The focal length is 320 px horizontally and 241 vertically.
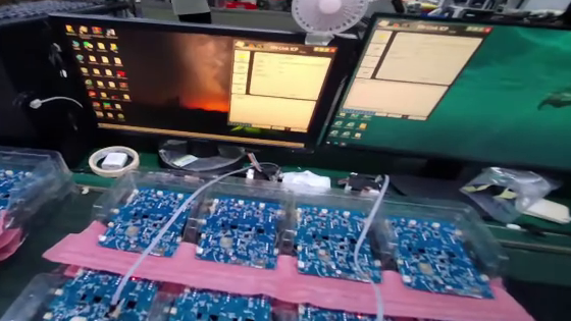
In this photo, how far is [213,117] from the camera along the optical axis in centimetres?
58.0

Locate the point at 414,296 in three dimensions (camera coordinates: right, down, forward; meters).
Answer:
(0.149, 0.214, 0.438)

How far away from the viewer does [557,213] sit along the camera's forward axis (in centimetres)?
71.7

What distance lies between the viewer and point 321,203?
21.82 inches

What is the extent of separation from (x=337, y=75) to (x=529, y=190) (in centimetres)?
50.2

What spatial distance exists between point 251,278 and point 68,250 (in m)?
0.24

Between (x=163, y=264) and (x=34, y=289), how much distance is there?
14.0cm

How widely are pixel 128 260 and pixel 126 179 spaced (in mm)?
174

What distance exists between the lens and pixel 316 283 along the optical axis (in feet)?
1.39

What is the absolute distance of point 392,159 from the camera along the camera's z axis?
31.92 inches

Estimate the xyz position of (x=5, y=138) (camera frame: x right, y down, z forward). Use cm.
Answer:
(-51.0, -5.1, 51.4)

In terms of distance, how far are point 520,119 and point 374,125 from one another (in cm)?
22.2

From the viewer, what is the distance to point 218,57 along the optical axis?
18.60 inches

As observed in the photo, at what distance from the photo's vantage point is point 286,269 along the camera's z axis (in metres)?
0.44

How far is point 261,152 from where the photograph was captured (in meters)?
0.75

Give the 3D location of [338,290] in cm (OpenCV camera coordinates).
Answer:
(5.9, 20.5, 42.4)

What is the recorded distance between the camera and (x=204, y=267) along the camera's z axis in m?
0.41

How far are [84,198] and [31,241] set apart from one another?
0.416 ft
